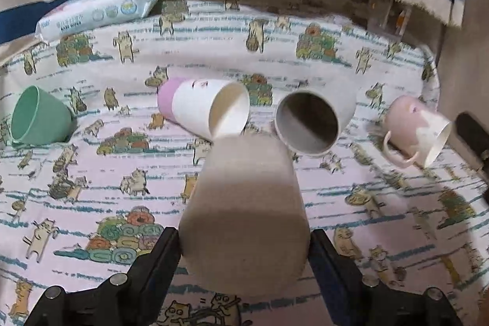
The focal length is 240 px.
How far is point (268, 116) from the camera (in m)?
0.37
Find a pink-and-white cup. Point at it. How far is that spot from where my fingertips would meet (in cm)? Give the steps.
Where the fingertips would meet: pixel (241, 233), depth ~ 13.1 cm
Pink-and-white cup: pixel (204, 104), depth ~ 25.7 cm
Ahead = object depth - fingertip depth = 25.7 - 13.1 = 12.6 cm
Right of the fingertips ~ -4.1 cm
Down from the fingertips ~ -10.7 cm
Total distance = sqrt(ahead**2 + right**2 + down**2) = sqrt(12.6**2 + (-4.1)**2 + (-10.7)**2) = 17.0 cm
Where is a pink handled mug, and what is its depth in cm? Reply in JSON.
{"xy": [418, 131], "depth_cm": 26.5}
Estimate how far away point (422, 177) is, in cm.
27.6
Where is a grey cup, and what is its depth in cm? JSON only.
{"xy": [312, 117], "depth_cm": 34.4}
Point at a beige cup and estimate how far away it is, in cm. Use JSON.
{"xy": [245, 213], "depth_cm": 10.9}
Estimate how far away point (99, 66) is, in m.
0.31
